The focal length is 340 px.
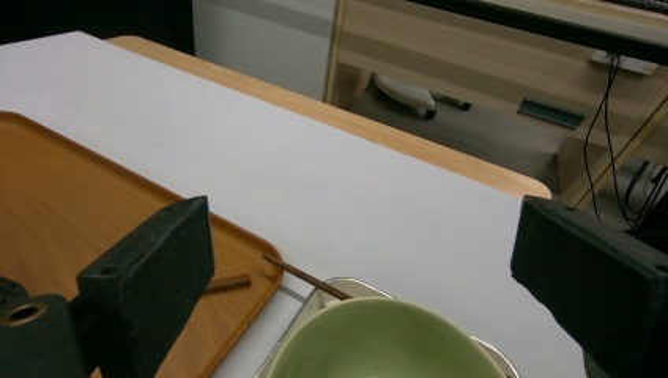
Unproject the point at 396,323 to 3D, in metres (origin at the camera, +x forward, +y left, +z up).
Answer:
(0.192, -0.036, -0.076)

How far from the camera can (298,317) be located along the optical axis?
226 mm

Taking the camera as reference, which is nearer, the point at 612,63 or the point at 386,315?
the point at 386,315

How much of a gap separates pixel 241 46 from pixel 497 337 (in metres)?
1.694

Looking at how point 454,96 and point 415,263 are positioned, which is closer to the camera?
point 415,263

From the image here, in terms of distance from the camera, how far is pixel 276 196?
340mm

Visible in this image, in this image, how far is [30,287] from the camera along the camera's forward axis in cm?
22.8

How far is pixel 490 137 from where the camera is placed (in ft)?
6.020

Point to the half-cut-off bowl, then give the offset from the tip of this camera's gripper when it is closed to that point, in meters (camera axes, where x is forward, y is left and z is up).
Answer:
[386, 340], offset (0.084, -0.022, -0.081)

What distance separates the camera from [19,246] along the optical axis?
0.252 meters

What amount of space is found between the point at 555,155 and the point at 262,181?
1.905m

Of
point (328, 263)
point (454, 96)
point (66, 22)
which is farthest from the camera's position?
point (454, 96)

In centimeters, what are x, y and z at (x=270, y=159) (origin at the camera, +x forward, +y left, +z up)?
(38.6, 7.1, 3.3)

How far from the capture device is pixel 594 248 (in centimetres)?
6.5

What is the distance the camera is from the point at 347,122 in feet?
1.709

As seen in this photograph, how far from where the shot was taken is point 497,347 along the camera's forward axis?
248mm

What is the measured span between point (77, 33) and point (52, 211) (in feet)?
1.537

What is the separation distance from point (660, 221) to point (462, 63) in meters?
0.802
